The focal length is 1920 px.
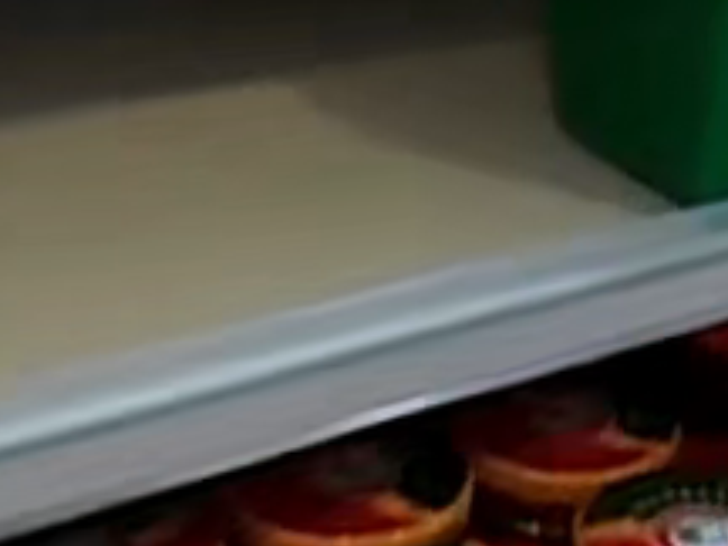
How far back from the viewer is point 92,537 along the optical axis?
1.598ft

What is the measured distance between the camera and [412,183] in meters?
0.49

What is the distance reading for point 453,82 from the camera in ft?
1.68

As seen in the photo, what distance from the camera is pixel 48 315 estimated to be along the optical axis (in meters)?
0.45

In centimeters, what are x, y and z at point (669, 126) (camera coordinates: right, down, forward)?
(7.2, -3.5, 45.0)

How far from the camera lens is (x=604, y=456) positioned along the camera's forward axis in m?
0.52

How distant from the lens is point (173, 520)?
490 mm

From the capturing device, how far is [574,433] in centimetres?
53.4

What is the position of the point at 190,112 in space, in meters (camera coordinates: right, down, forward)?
(-0.045, -0.042, 0.518)

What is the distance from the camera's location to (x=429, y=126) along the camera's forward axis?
504 mm

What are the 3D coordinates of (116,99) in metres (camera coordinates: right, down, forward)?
(-0.065, -0.046, 0.525)

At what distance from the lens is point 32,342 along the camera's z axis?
0.44 metres

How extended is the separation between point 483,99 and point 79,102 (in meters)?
0.11

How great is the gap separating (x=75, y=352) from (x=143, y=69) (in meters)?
0.12

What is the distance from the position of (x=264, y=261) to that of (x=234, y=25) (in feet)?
0.32
